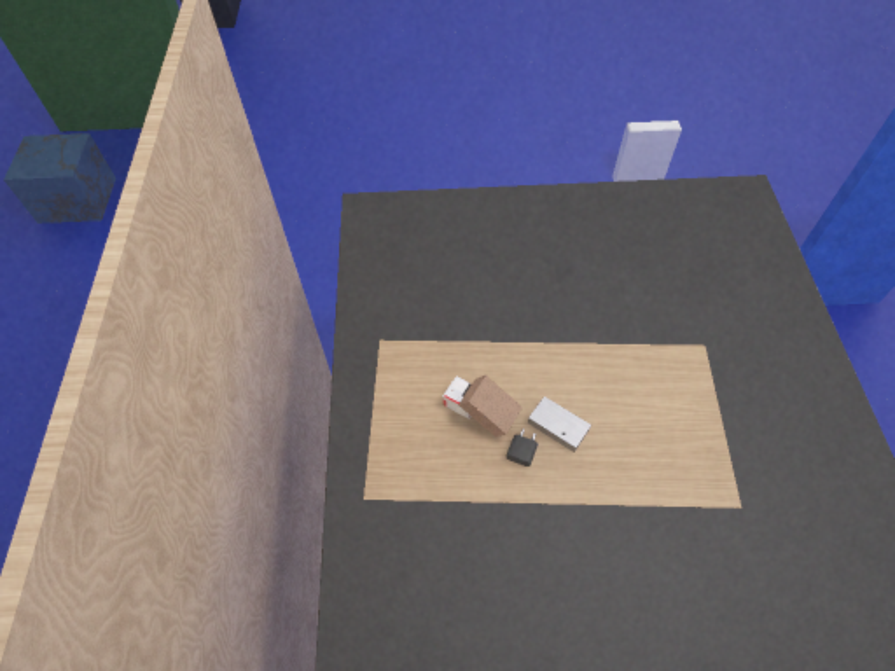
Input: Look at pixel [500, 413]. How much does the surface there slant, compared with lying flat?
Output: 32 degrees.
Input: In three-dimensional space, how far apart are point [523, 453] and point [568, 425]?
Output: 0.087 m.
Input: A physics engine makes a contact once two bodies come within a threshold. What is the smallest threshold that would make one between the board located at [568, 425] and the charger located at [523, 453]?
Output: 0.013 m.
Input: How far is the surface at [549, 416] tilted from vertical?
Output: 89 degrees.
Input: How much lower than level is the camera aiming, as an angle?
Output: 57 degrees.
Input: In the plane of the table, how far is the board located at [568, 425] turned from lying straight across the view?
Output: 36 degrees.
